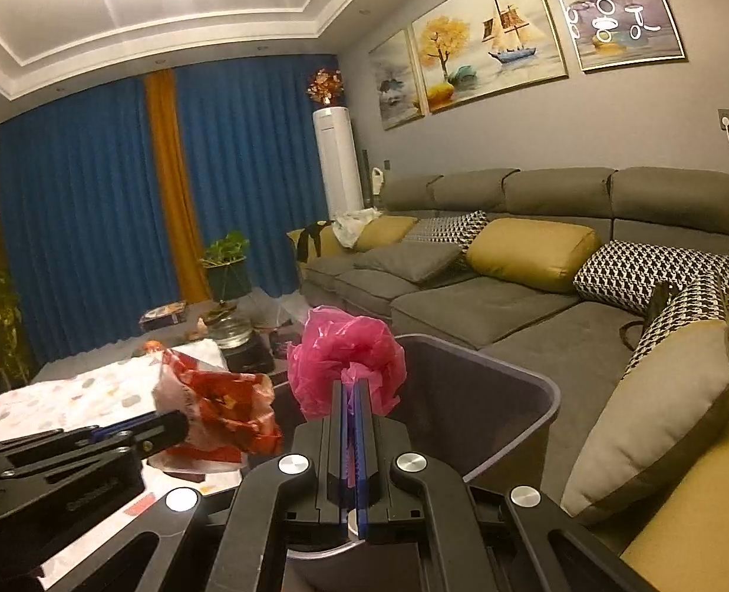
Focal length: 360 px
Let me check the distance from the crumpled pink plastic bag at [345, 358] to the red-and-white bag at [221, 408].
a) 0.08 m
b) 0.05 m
a
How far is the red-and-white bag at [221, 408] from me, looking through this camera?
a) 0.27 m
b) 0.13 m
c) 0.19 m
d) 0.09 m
c
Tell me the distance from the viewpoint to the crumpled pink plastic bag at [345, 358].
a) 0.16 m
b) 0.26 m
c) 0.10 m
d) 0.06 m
a
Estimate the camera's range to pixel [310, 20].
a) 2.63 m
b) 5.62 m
a
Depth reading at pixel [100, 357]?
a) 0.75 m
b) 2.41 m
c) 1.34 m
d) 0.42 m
b
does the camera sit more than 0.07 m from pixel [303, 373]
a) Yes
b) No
a
